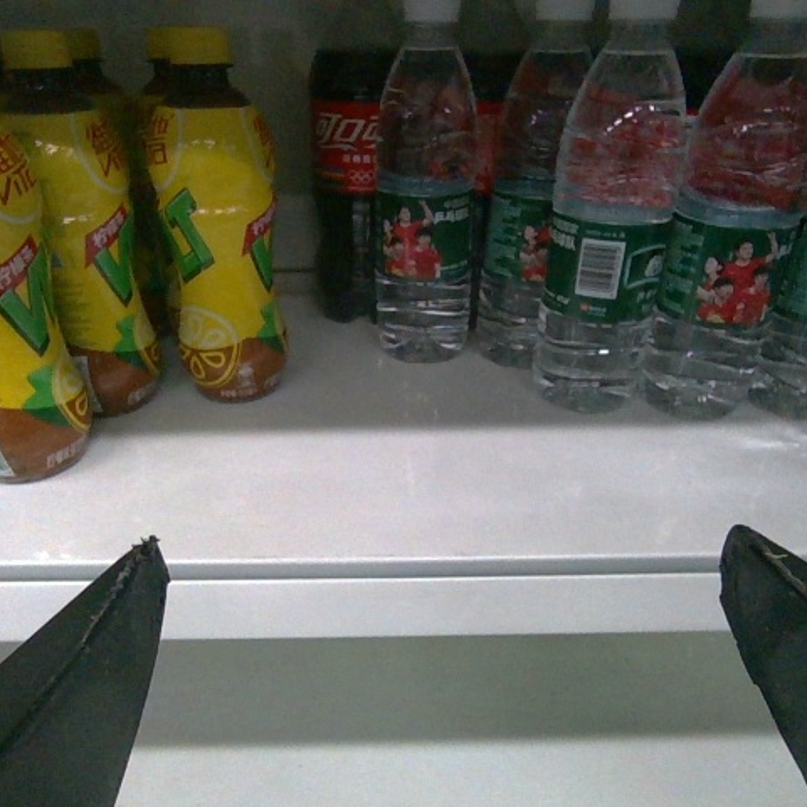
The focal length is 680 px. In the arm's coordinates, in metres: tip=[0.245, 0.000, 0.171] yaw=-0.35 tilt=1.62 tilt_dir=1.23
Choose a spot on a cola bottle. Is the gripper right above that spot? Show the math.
Cola bottle: pixel (348, 185)
Spot straight below the gripper: below the picture
Offset right in the picture ~ -0.029 m
Offset up in the picture ~ 0.408 m
Picture right, in the arm's axes = (cos(yaw), sin(yaw)) = (cos(-0.35), sin(-0.35)) = (0.939, -0.343)
Picture up, in the arm's axes = (-sin(yaw), cos(yaw)) = (0.343, 0.939)
Move = offset right * picture right + offset up * picture up = -0.029 * (0.939, -0.343) + 0.408 * (0.343, 0.939) = (0.113, 0.393) m
New position = tip + move = (0.245, 0.000) + (0.113, 0.393) = (0.358, 0.393) m
Length of the move = sqrt(0.113**2 + 0.393**2) = 0.409 m
Lined up (within 0.02 m)? 0.409 >= 0.02, so no
